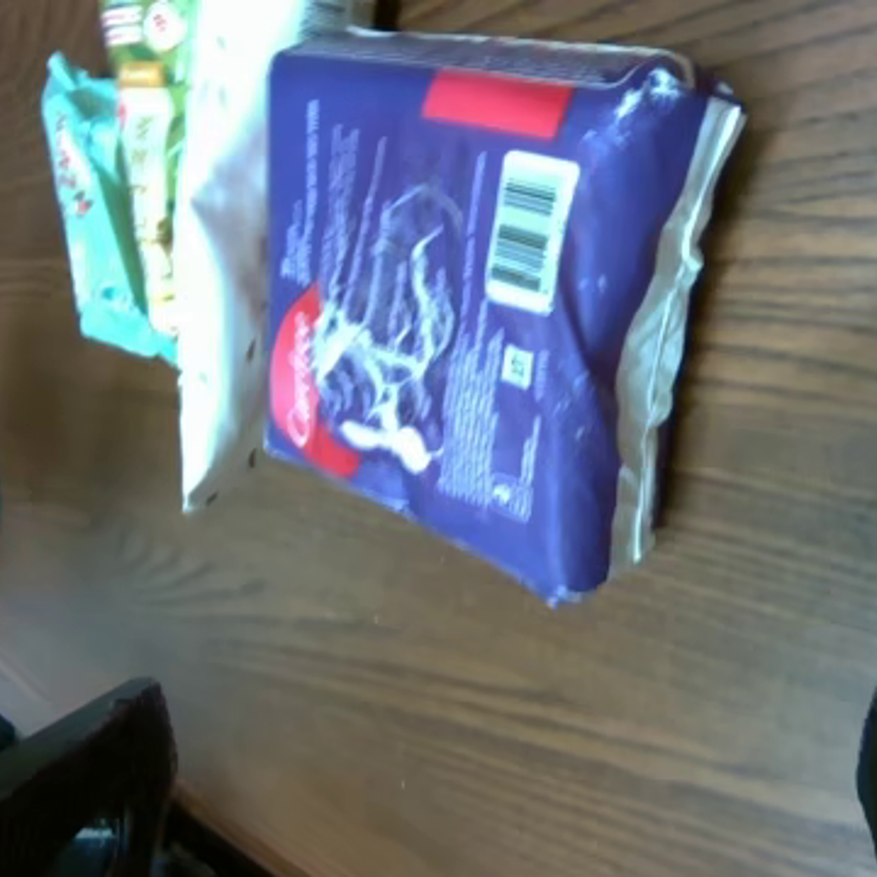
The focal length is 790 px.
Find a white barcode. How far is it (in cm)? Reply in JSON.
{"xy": [537, 183], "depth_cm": 17.0}
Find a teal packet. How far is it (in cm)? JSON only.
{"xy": [76, 96], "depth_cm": 33.5}
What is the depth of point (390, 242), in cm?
19.6
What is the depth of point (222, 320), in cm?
25.7
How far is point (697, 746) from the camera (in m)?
0.251
